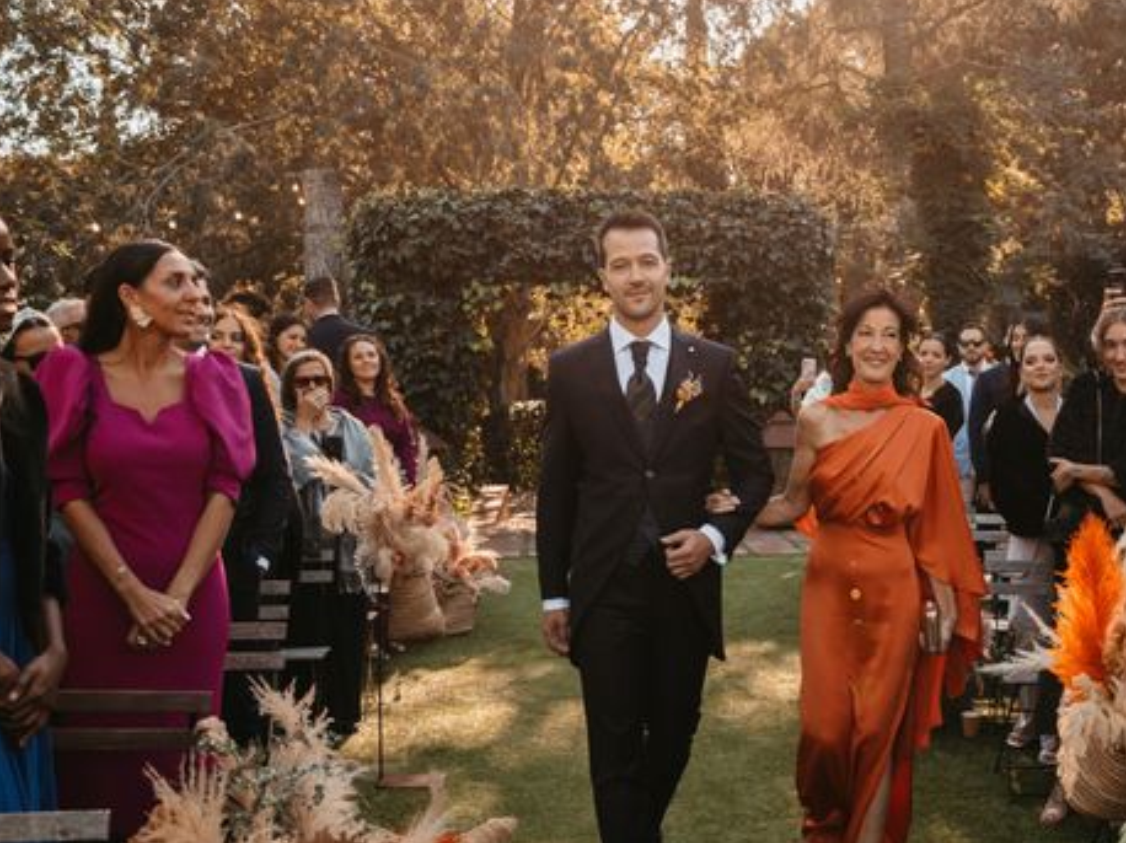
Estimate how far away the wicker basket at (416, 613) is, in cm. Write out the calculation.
Opposite edges: (416, 575), (416, 642)
Real span ≈ 35.1 cm
Apparent span = 642 - 575 = 67 px
Focal length ≈ 1290 px
Distance = focal length * real span / apparent span = 1290 * 35.1 / 67 = 675.8 cm
